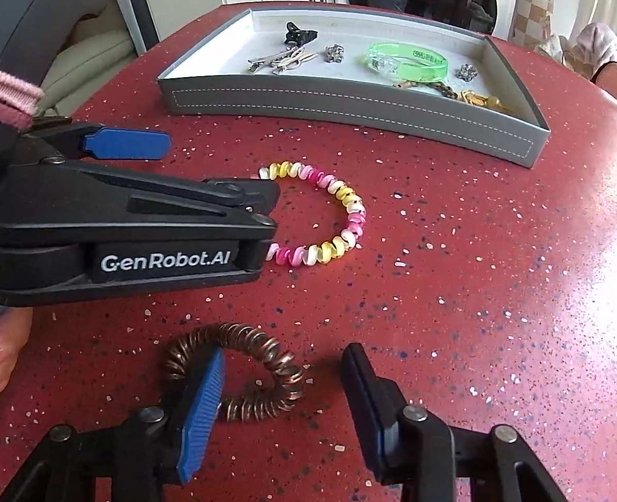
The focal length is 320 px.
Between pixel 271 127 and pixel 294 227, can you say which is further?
pixel 271 127

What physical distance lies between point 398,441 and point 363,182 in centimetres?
14.3

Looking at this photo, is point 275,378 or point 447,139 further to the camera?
point 447,139

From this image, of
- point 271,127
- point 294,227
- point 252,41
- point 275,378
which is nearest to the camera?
point 275,378

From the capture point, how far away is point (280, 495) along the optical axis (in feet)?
0.319

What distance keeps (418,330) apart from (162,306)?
121 mm

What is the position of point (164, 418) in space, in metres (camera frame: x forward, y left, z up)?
(0.069, 0.037, -0.043)

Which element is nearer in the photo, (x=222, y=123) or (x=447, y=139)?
(x=447, y=139)

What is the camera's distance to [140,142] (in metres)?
0.162

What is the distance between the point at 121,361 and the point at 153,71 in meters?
0.342

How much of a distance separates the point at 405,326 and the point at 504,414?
0.065 meters

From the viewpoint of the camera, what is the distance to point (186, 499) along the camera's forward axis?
94 mm

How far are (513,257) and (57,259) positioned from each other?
196 mm

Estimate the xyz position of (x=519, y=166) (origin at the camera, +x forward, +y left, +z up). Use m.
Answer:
(0.194, -0.157, 0.065)

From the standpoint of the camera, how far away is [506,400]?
113mm

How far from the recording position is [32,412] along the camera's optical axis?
107 mm

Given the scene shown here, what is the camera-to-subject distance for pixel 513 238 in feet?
0.523

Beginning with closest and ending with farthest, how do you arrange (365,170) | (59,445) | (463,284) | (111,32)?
1. (59,445)
2. (463,284)
3. (365,170)
4. (111,32)

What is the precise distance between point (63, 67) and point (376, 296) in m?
1.025

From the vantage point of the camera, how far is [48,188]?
58mm

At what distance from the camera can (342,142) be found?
0.203 m

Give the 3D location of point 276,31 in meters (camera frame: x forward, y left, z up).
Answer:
(0.332, 0.033, 0.277)

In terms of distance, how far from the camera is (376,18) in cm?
29.7
